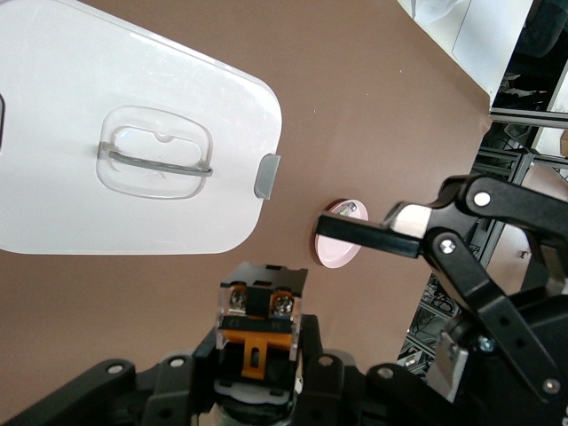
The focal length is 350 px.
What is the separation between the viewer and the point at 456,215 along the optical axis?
19.0 cm

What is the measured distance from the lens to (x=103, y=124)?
33.1cm

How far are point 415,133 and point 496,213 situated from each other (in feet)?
2.740

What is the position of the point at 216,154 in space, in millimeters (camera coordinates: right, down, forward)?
(-85, -75, 418)

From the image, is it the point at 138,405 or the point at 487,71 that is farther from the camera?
the point at 487,71

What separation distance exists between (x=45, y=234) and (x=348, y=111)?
61.3cm

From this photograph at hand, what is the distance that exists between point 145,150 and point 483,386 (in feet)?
1.149

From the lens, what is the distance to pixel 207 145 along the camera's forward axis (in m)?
0.406

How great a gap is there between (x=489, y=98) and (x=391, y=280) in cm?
70.3

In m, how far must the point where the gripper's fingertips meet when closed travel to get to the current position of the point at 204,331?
0.584

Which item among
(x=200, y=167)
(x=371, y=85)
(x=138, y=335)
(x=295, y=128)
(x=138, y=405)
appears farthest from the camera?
(x=371, y=85)

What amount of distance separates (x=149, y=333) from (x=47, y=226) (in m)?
0.353

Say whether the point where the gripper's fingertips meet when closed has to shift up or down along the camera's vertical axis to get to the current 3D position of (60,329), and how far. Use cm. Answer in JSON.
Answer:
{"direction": "down", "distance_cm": 10.9}

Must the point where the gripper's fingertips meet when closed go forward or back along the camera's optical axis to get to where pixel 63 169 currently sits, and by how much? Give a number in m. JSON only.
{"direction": "forward", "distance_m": 0.158}

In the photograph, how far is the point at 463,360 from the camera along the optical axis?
0.176 m

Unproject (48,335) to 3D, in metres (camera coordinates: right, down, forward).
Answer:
(-0.357, 0.178, 0.510)

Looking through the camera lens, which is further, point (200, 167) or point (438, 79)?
point (438, 79)

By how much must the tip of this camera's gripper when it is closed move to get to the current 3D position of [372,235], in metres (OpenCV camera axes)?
(0.055, -0.052, 0.016)

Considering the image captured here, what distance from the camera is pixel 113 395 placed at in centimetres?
10.1

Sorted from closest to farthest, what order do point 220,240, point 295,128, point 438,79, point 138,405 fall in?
1. point 138,405
2. point 220,240
3. point 295,128
4. point 438,79

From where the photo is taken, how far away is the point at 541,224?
17.4 centimetres

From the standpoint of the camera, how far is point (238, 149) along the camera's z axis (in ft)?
1.422

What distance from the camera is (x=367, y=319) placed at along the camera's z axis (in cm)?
112.0

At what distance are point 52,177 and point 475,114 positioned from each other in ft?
3.976

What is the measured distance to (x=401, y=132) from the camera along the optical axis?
0.905m

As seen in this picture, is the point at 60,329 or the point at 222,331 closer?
the point at 222,331

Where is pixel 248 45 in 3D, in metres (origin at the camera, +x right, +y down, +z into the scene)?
(-0.062, -0.280, 0.560)
